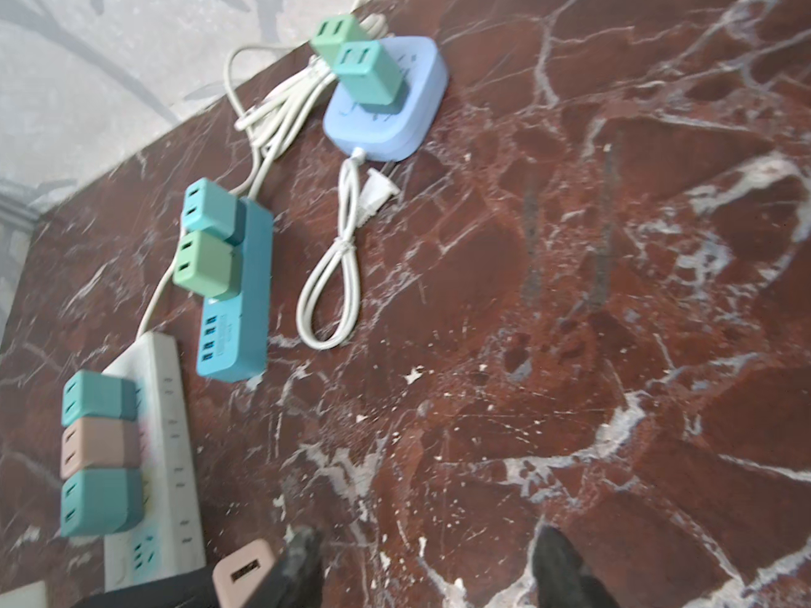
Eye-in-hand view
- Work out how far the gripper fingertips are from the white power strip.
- The fingertips are 0.326 m from the white power strip.
